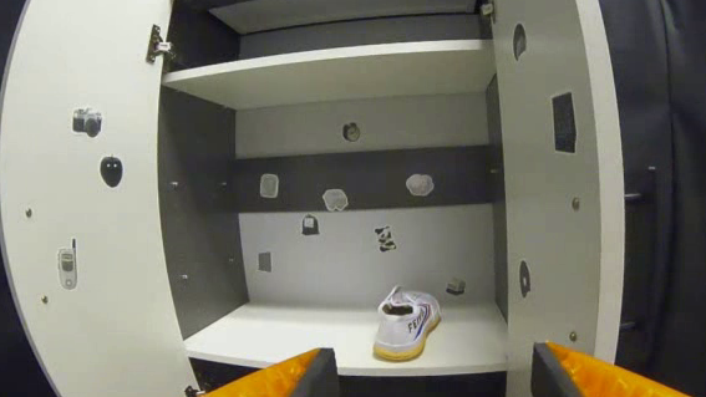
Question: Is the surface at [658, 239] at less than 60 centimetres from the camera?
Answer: No.

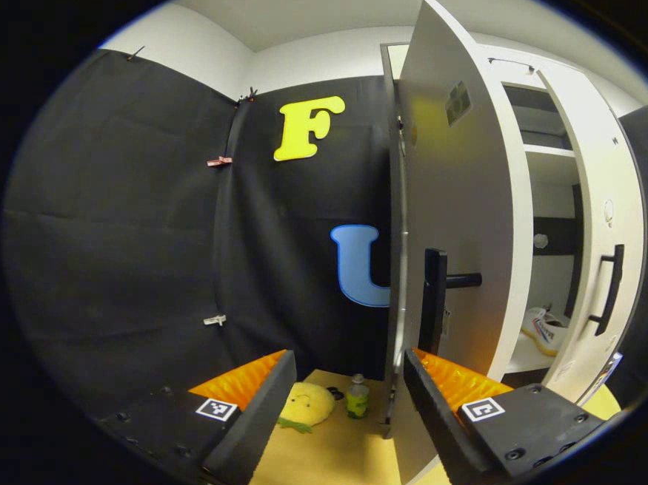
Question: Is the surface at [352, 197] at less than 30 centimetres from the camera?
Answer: No.

